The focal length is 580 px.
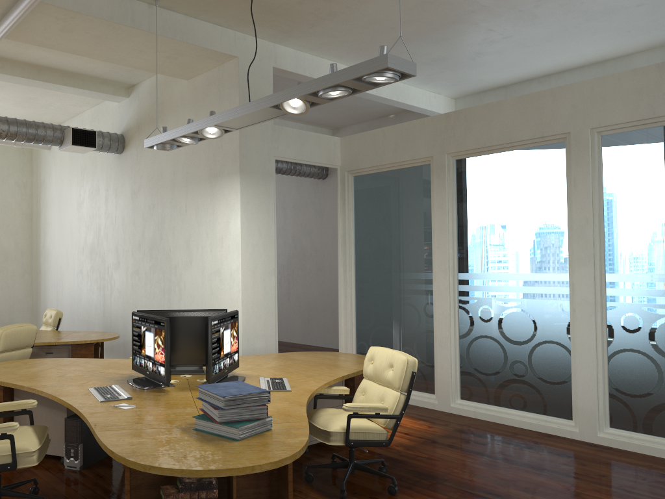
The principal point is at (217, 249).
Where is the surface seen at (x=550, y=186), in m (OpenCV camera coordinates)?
(3.34, -0.63, 5.77)

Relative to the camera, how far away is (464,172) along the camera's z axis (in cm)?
650

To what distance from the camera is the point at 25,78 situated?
7.94m

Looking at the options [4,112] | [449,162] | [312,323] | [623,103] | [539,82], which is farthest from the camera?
[312,323]

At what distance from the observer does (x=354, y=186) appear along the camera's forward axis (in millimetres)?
7727

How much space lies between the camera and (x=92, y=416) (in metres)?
3.62

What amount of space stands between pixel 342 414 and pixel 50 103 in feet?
24.4

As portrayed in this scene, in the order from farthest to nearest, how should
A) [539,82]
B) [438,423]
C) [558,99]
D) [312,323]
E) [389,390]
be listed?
[312,323] > [539,82] > [438,423] > [558,99] > [389,390]

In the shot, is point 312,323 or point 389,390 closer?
point 389,390

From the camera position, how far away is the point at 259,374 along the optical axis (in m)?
4.97

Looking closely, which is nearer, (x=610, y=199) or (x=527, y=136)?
(x=610, y=199)

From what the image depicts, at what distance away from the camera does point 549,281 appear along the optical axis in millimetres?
5768

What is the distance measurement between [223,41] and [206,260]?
8.60ft

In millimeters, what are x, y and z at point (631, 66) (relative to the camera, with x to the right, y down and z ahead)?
(5490, -2424, 7635)

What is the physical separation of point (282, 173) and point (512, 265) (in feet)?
18.6

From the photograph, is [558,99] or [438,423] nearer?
[558,99]

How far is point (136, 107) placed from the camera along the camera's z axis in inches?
343

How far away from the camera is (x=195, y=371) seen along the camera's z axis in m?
5.03

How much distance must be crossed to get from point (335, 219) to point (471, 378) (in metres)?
5.66

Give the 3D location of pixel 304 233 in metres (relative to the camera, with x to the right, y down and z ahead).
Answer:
(1.86, -0.34, 12.35)

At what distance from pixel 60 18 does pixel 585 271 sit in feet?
18.4

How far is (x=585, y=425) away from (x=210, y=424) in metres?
4.19

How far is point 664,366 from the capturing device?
16.4 ft
